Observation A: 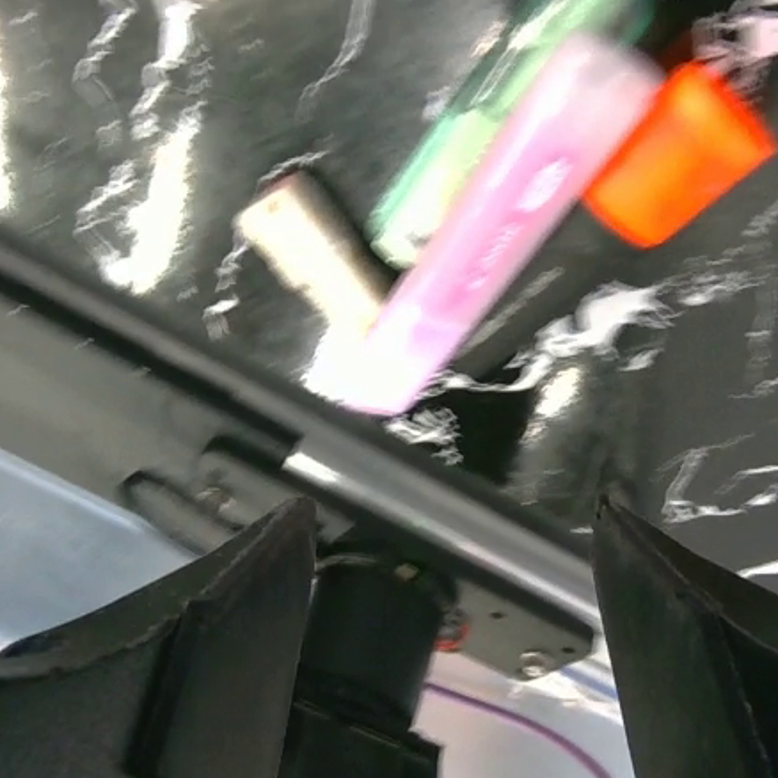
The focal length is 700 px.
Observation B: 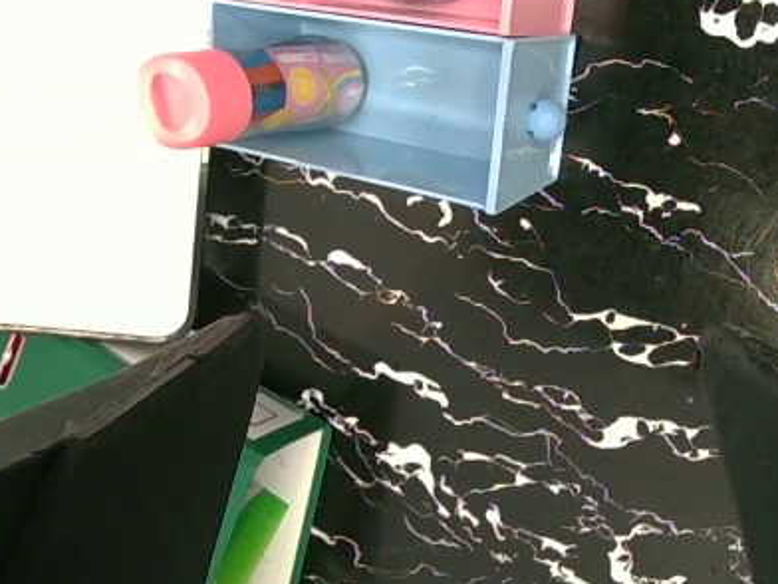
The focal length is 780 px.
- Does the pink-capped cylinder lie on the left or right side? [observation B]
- Left
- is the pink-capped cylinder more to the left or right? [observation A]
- Right
